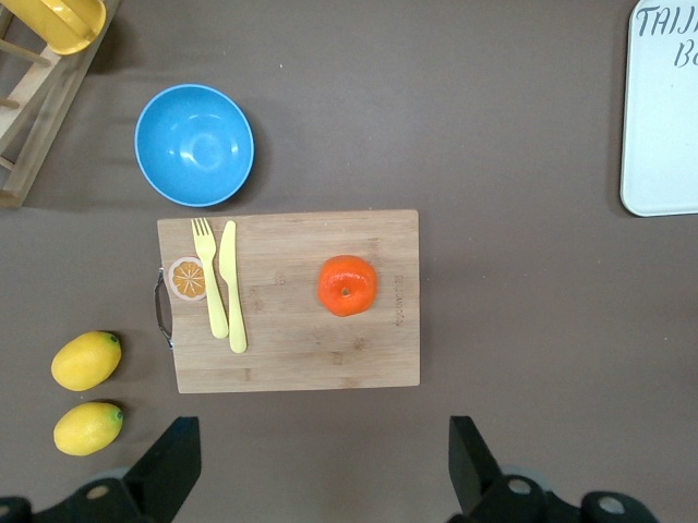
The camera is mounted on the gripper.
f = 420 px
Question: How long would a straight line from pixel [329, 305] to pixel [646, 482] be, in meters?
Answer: 0.544

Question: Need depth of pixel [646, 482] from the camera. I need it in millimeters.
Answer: 615

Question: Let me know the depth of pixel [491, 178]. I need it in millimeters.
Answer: 537

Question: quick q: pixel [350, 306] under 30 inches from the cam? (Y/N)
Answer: Y

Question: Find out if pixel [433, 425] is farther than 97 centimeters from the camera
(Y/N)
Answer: N

